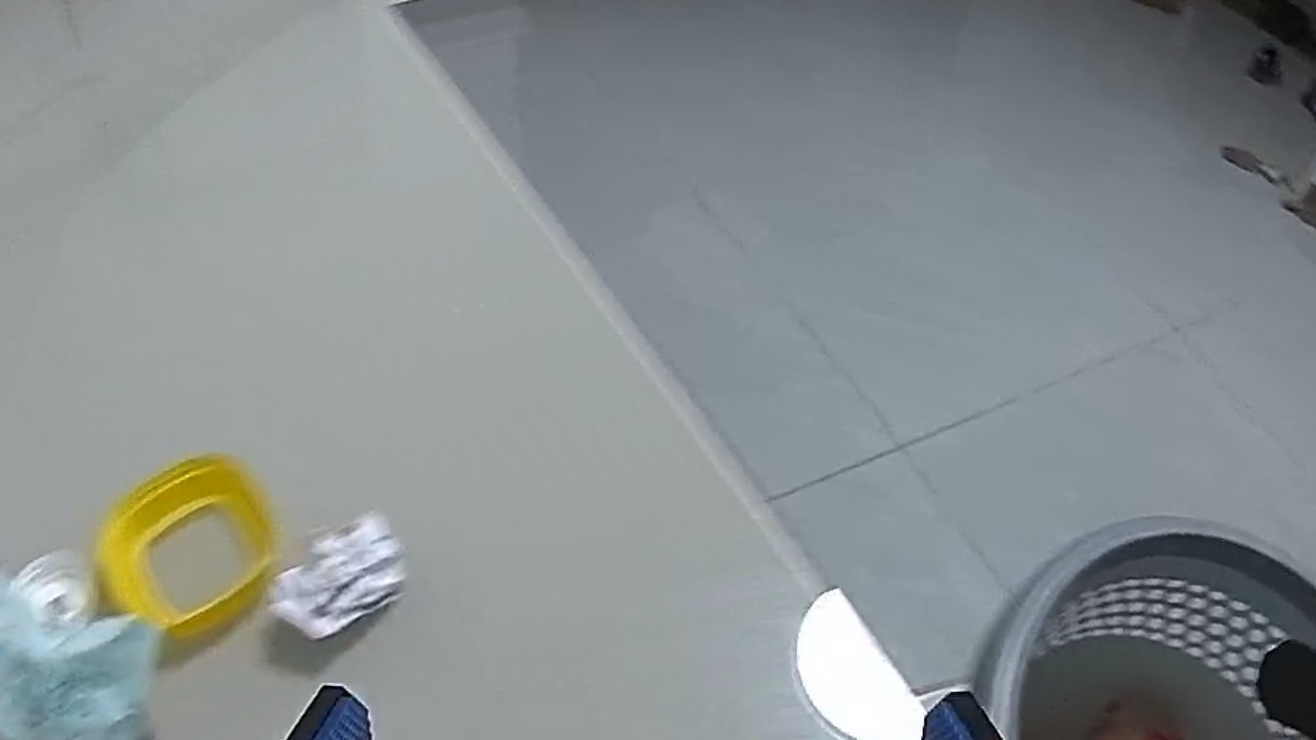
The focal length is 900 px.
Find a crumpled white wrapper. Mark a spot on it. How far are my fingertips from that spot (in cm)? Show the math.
Where the fingertips would meet: at (647, 702), depth ~ 13.1 cm
Crumpled white wrapper: at (341, 576), depth ~ 30.4 cm
Ahead = object depth - fingertip depth = 30.4 - 13.1 = 17.3 cm
Right of the fingertips ~ -10.9 cm
Down from the fingertips ~ 0.4 cm
Straight-line distance = sqrt(ahead**2 + right**2 + down**2) = sqrt(17.3**2 + (-10.9)**2 + 0.4**2) = 20.5 cm
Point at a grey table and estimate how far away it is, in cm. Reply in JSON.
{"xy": [531, 399], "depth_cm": 38.7}
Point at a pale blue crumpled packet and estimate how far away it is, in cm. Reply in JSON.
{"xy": [60, 686], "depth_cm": 24.7}
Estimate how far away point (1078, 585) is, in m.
0.381
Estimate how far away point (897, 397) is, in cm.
139.1
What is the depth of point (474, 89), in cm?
191.6
